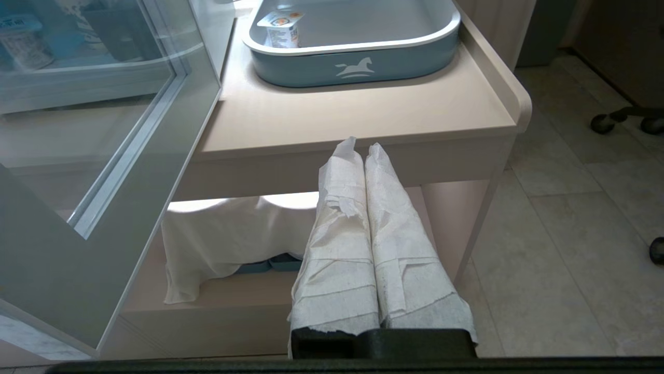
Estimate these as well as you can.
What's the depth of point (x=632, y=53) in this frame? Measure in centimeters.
Roughly 170.8 cm from the viewpoint.
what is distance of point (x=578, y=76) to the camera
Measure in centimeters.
190.4 cm, roughly.
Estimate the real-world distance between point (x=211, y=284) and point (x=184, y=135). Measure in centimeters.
About 55.9 cm apart.
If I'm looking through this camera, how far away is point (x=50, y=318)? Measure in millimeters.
212 mm.
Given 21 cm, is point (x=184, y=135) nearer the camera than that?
No.
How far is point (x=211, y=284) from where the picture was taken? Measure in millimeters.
Its depth is about 848 mm.
